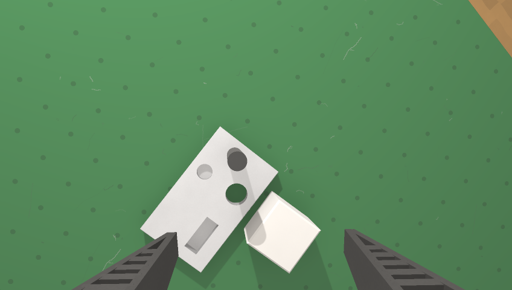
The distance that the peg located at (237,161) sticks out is 66 mm.
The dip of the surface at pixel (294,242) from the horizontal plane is 0 deg.
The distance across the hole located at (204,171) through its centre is 14 mm.
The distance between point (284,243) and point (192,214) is 89 mm.
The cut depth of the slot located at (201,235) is 10 mm.
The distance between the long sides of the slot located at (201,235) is 14 mm.
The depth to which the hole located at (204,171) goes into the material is 5 mm.
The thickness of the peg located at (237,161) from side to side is 14 mm.
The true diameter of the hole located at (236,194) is 21 mm.
